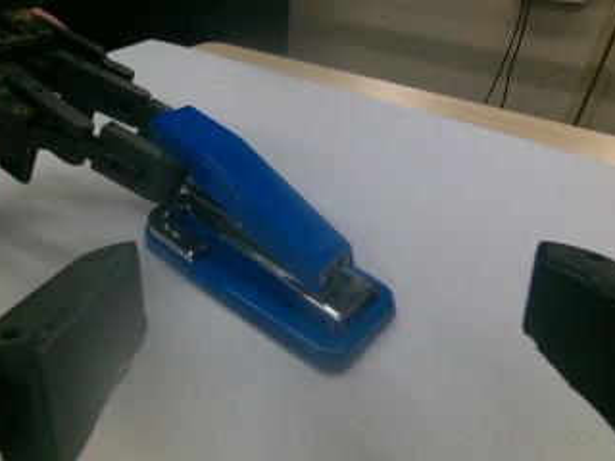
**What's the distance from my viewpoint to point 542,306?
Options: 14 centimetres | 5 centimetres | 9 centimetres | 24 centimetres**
9 centimetres

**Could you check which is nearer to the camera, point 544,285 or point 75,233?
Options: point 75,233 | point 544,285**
point 544,285

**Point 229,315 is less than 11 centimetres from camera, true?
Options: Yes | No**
No

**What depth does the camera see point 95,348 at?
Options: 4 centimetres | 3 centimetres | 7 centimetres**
7 centimetres

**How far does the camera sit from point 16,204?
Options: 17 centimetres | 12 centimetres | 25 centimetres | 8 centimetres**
25 centimetres

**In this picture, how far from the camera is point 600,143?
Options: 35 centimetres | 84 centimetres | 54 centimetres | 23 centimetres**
35 centimetres

